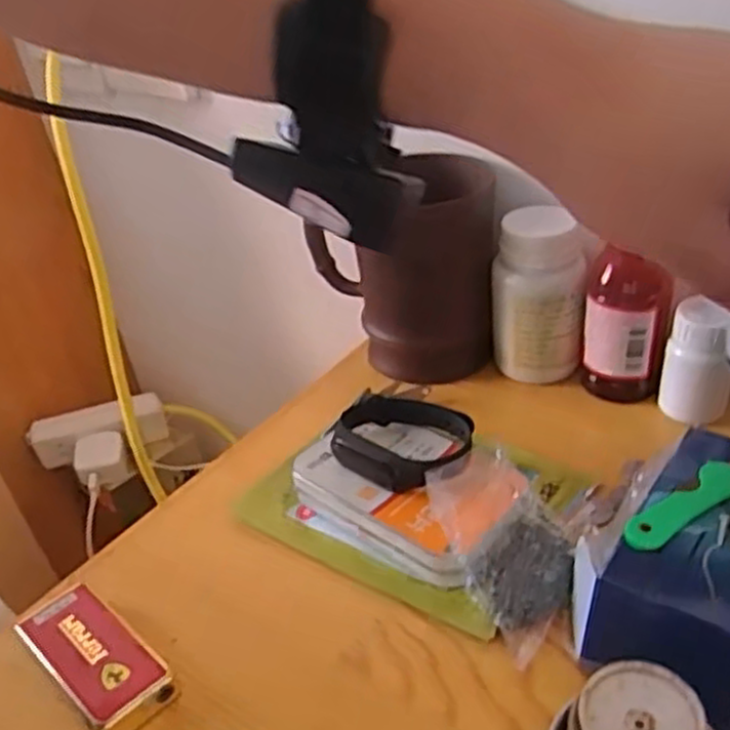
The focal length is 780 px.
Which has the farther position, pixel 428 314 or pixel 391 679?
pixel 428 314

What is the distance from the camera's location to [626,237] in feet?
0.93

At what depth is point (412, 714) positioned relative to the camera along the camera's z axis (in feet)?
0.94

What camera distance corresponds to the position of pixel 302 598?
1.108ft

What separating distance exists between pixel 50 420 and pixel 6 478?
66 millimetres

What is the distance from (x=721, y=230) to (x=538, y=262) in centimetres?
13.7

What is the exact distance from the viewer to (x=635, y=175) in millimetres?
262

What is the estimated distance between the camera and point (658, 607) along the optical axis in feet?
0.86

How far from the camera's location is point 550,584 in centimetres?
30.7

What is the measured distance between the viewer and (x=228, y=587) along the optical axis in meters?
0.35

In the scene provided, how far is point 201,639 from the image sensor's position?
32.7 centimetres

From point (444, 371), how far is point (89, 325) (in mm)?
438

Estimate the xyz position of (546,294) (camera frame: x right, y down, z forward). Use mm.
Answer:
(97, -37, 411)

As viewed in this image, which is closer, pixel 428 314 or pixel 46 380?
pixel 428 314

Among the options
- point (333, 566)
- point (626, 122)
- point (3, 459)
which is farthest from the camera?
point (3, 459)

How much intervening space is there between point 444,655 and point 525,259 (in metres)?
0.21

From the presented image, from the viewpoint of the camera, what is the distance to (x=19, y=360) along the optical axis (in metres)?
0.74

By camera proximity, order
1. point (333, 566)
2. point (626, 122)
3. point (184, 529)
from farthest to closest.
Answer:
1. point (184, 529)
2. point (333, 566)
3. point (626, 122)

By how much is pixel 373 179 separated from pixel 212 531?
193 millimetres

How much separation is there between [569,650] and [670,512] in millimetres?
68

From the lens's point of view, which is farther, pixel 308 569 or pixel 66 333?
pixel 66 333

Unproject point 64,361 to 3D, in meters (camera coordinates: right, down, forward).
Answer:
(-0.283, -0.002, 0.757)

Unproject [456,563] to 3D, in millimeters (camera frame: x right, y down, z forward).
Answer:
(39, 83, 320)
